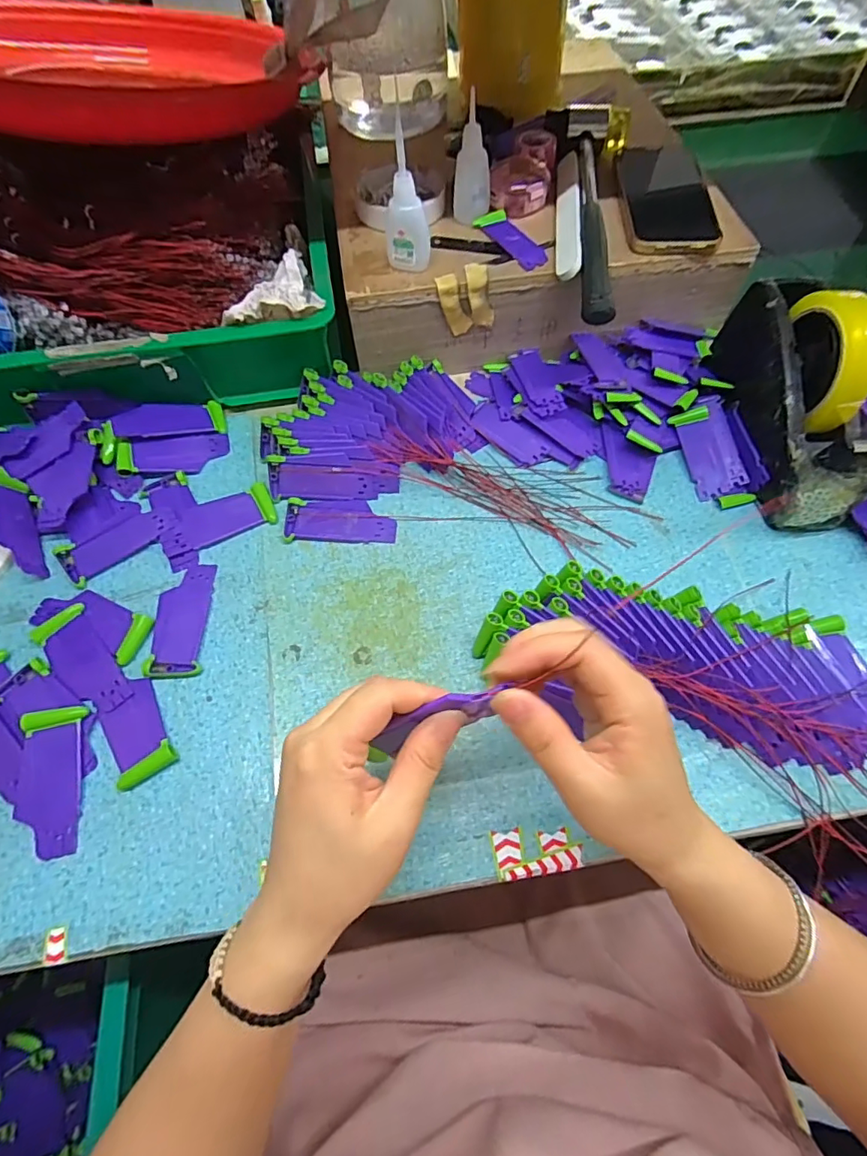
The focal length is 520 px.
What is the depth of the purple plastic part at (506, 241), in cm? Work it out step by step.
Edges: (484, 214), (542, 266)
Physical size ≈ 6.6 cm
Size in the image = √((542 - 484)² + (266 - 214)²) = 78 px
Distance = focal length × physical size / size in the image = 520 × 6.6 / 78 = 44.0 cm
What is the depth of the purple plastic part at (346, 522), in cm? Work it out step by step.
Edges: (284, 522), (396, 522)
Physical size ≈ 9.0 cm
Size in the image = 396 - 284 = 112 px
Distance = focal length × physical size / size in the image = 520 × 9.0 / 112 = 41.8 cm
